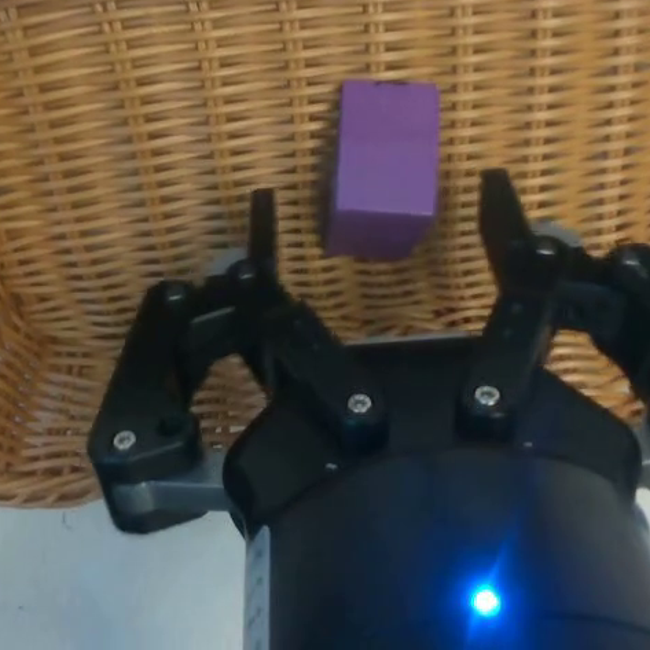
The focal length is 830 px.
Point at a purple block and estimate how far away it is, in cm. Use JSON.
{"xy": [384, 166], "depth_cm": 25.4}
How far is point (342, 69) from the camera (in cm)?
25.8
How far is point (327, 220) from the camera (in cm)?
27.2
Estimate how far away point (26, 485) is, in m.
0.290
